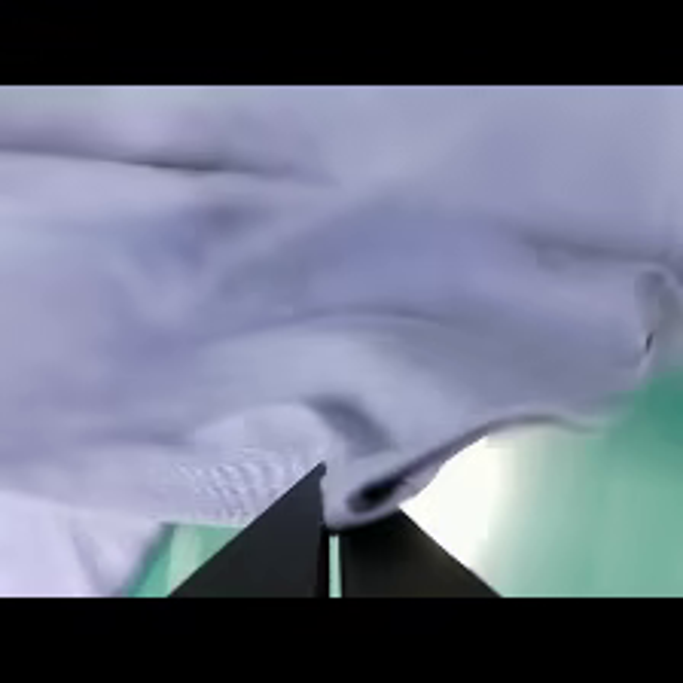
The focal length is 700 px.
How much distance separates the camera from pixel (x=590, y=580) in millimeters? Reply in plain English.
Roughly 302 mm.

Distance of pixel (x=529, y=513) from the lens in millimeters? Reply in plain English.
Approximately 313 mm.

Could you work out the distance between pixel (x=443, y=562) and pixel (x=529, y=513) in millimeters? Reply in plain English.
My estimate is 217 mm.

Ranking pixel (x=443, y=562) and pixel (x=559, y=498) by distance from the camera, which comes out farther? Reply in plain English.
Pixel (x=559, y=498) is the farther one.

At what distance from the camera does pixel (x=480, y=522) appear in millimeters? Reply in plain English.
It's 324 mm away.

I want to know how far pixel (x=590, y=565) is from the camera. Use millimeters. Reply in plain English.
Around 301 mm.

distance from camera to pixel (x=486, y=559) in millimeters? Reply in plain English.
Roughly 324 mm.

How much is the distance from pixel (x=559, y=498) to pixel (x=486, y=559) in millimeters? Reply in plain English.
Close to 45 mm.

